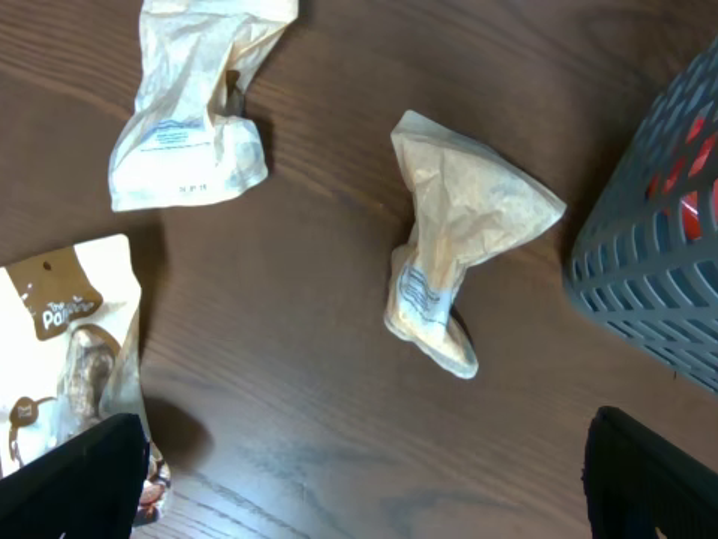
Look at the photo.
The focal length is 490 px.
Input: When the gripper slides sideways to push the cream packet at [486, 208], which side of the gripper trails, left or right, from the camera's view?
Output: left
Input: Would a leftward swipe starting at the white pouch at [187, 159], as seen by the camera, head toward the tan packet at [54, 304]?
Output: yes
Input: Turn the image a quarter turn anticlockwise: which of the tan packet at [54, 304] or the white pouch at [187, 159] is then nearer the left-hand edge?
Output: the white pouch
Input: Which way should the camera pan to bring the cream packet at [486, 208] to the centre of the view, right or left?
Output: right
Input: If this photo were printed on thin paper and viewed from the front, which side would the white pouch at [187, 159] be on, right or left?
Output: left
